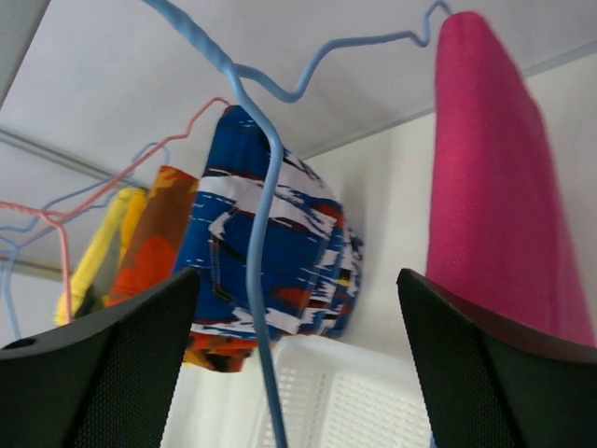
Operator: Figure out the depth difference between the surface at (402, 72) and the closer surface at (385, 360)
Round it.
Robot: 0.16 metres
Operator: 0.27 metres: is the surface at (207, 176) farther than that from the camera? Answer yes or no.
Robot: Yes
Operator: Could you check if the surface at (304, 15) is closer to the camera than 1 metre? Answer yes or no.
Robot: Yes
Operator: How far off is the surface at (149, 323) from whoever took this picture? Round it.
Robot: 0.10 metres
